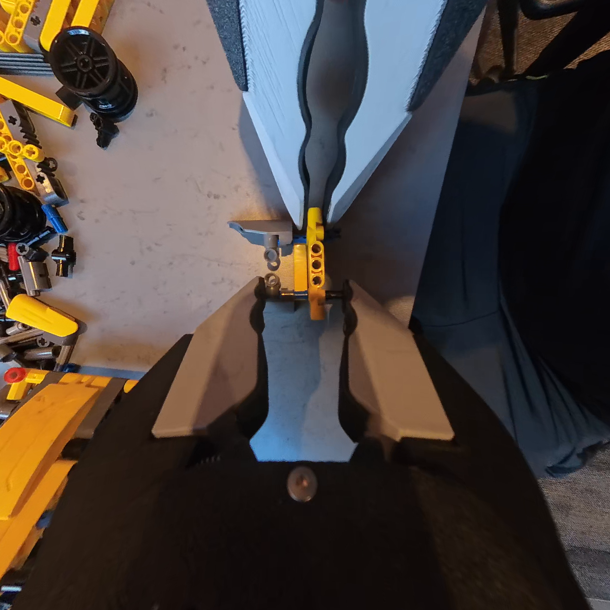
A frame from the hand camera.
the spot at pixel (x=176, y=441) distance from viewpoint (inches):
2.4
the spot at pixel (x=56, y=488) distance from viewpoint (inches):
4.0
the spot at pixel (x=225, y=412) distance from viewpoint (inches):
2.6
the spot at pixel (x=190, y=266) distance from viewpoint (inches):
6.2
the spot at pixel (x=263, y=398) distance from viewpoint (inches):
3.0
the spot at pixel (x=437, y=224) distance from viewpoint (inches):
10.7
depth to the spot at pixel (x=367, y=105) (inches):
3.7
the spot at pixel (x=437, y=224) distance from the spot at pixel (x=367, y=105) (inches):
8.3
